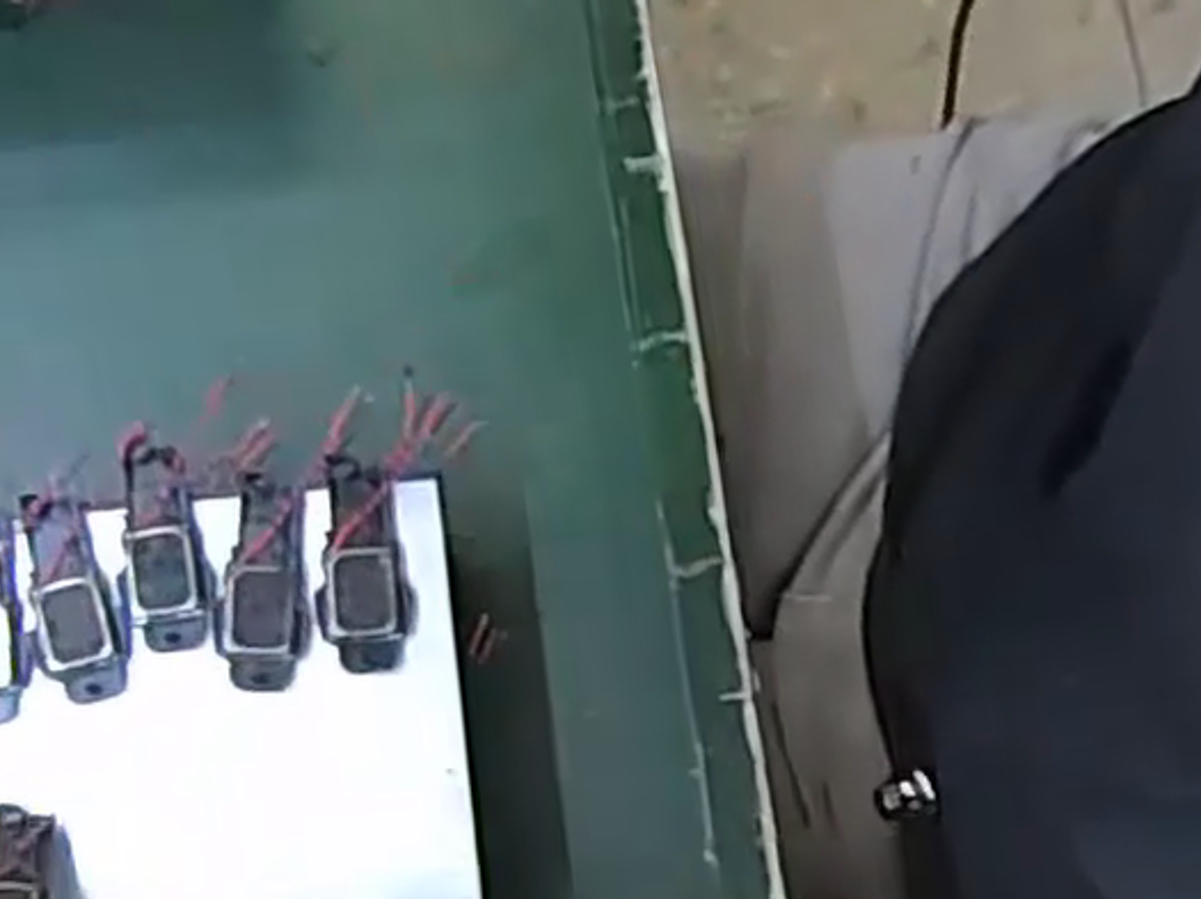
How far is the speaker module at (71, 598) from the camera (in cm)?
28.1
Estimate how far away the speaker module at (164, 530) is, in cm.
28.2
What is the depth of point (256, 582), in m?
0.278
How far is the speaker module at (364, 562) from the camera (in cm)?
28.2
